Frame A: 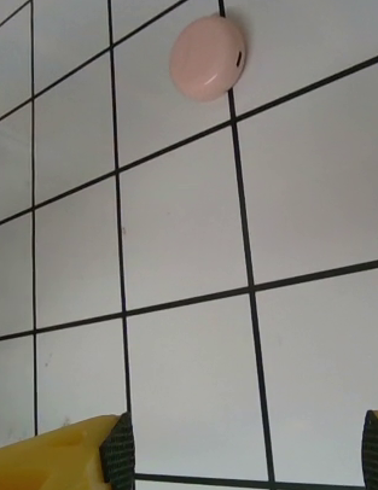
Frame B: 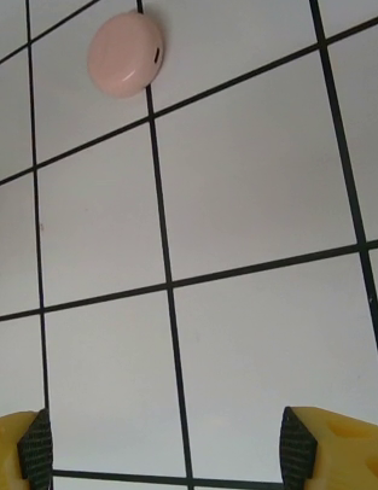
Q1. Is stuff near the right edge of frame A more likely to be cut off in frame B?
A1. no

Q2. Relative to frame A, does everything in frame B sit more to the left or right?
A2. left

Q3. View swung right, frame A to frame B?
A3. yes

